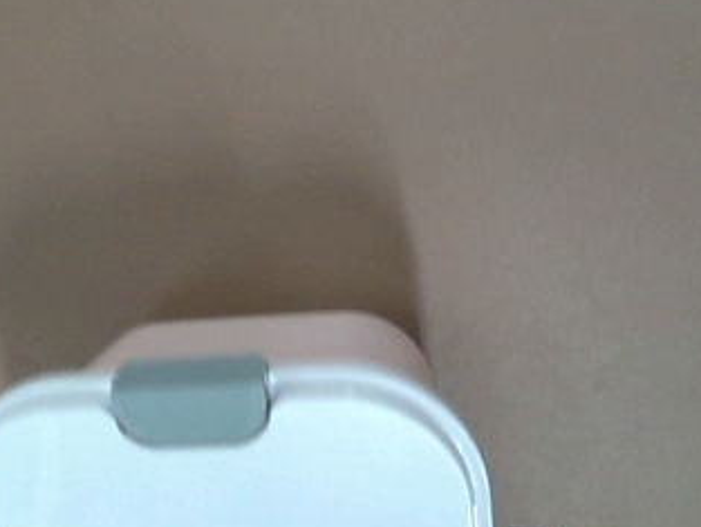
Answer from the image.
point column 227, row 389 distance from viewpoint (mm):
348
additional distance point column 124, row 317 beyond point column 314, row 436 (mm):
156
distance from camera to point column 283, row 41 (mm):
459
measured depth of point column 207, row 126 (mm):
475
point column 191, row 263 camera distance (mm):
499
